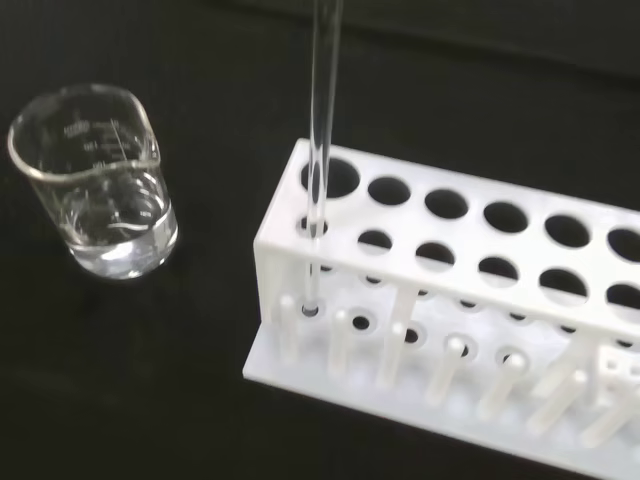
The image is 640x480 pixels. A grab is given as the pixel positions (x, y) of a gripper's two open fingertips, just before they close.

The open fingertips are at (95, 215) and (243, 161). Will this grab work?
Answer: No

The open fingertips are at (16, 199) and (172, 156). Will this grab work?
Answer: Yes

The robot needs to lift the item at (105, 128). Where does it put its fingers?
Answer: [[7, 196], [174, 142]]

